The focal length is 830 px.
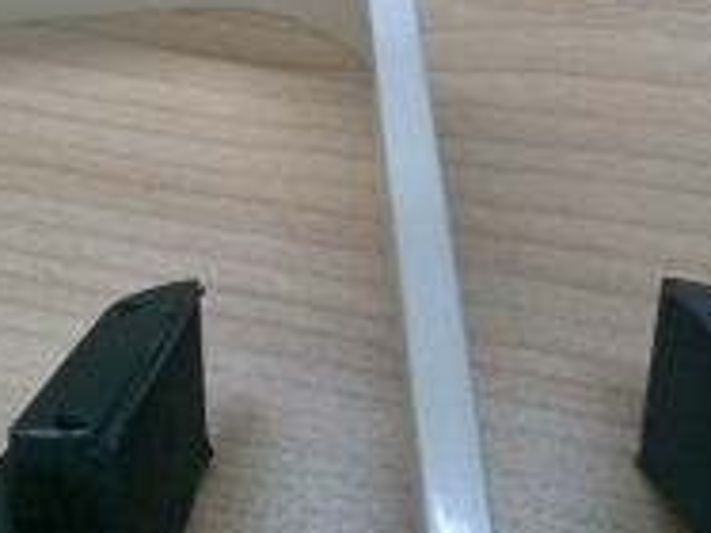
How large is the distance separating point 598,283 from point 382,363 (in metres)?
0.035

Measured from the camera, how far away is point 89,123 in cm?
14.4

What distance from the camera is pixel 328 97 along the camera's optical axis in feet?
0.476

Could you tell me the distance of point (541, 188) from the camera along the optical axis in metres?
0.134

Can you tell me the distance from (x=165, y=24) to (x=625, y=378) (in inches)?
4.08

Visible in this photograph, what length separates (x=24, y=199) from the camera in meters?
0.136

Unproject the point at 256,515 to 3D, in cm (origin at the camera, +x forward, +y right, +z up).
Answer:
(10.8, -1.3, -3.3)

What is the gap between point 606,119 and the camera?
0.141 metres

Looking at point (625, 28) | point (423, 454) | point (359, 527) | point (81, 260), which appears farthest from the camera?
point (625, 28)

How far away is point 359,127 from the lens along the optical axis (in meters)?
0.142

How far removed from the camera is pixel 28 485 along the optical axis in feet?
0.212

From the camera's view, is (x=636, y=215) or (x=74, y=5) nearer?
(x=636, y=215)

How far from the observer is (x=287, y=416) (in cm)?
11.5

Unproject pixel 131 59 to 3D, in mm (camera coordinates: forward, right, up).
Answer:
(152, -41, 38)

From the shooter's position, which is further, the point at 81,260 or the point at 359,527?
the point at 81,260

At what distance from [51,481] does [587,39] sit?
12.3 cm

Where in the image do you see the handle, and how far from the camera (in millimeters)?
(435, 382), 86 millimeters
